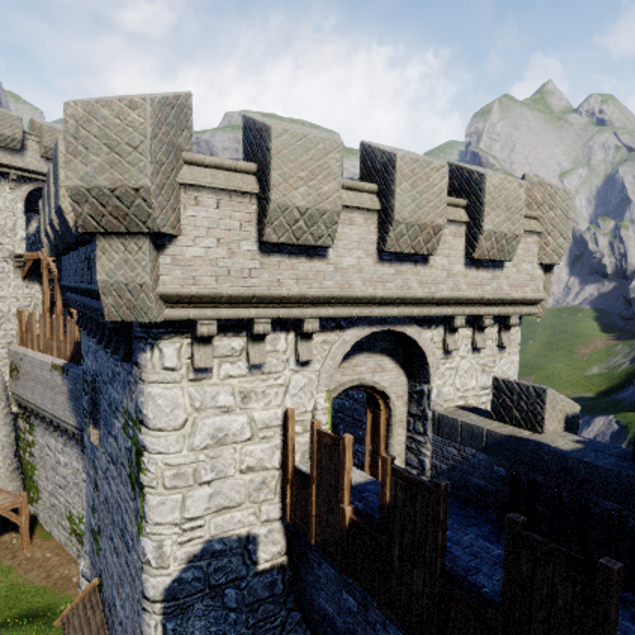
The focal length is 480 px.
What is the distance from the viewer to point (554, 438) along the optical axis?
9.22m

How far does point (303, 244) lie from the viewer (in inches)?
331

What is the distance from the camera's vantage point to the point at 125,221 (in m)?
7.11

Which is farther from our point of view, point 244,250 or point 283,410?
point 283,410

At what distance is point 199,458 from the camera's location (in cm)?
848

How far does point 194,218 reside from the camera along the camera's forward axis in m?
7.69

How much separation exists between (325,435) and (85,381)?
1075 centimetres

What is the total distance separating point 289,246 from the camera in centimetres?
857

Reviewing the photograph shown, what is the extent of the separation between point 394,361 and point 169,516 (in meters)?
6.03

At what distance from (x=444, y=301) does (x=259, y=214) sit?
15.7 feet

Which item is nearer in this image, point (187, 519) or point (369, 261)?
point (187, 519)

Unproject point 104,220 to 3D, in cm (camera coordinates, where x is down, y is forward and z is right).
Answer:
(-140, 718, -309)

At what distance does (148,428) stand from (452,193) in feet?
26.9

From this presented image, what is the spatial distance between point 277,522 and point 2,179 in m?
28.1

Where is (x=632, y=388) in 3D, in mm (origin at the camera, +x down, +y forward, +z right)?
(7815, 51010, 34369)

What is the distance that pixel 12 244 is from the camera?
29.0m

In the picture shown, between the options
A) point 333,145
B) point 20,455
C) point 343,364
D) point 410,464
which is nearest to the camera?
point 333,145

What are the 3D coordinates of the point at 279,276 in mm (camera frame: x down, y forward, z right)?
(-714, 8503, -664)

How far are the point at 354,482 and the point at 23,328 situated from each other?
26.9 m

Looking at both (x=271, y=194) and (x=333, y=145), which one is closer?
(x=271, y=194)

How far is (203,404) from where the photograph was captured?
8.46 metres

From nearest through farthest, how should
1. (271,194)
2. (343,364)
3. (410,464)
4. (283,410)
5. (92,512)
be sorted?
(271,194)
(283,410)
(343,364)
(410,464)
(92,512)

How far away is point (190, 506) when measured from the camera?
8452mm
